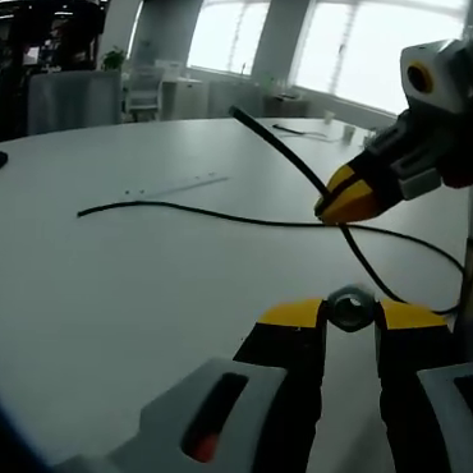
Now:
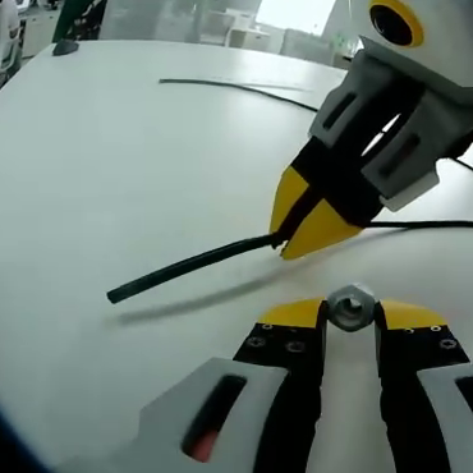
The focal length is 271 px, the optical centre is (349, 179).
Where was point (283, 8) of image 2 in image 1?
[211, 50]
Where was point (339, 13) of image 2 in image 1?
[264, 50]
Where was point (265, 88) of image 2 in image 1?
[177, 194]
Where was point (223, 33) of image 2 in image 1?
[154, 87]
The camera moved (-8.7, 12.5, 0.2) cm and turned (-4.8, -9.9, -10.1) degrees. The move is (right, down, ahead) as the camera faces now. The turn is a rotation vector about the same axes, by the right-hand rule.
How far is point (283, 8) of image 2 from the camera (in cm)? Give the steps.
Match in image 1: (211, 50)
Lens distortion: too large to triangulate
Estimated depth ≈ 378.7 cm
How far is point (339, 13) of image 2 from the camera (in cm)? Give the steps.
Match in image 1: (264, 50)
Lens distortion: too large to triangulate
Estimated depth ≈ 314.4 cm
